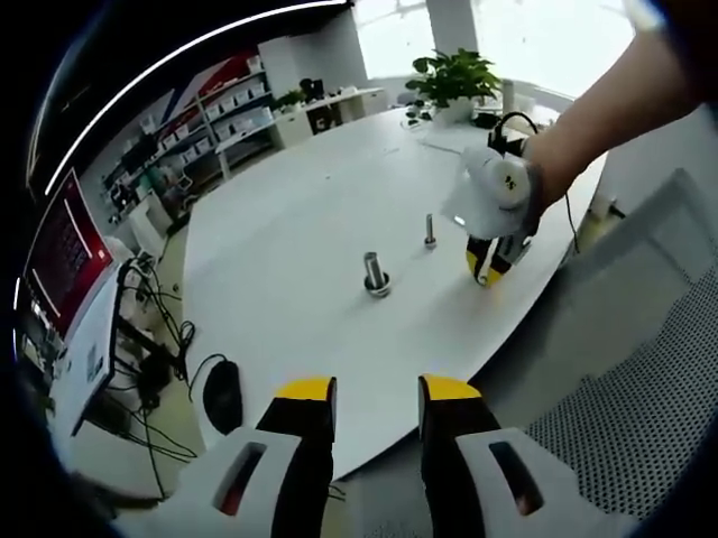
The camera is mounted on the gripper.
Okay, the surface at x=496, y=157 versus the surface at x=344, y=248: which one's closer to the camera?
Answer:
The surface at x=496, y=157.
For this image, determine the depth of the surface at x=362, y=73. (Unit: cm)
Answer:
337.6 cm.
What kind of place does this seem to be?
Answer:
An indoor office or lab
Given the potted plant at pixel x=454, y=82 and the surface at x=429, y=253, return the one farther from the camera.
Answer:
The potted plant at pixel x=454, y=82.
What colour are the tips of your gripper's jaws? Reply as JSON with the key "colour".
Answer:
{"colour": "yellow"}
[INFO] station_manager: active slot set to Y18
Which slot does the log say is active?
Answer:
Y18
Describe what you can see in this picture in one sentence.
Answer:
Two small upright metal, bolt-like objects stand on a white table, with a person's arm and a second yellow-tipped gripper on the right and shelves and plants in the background.
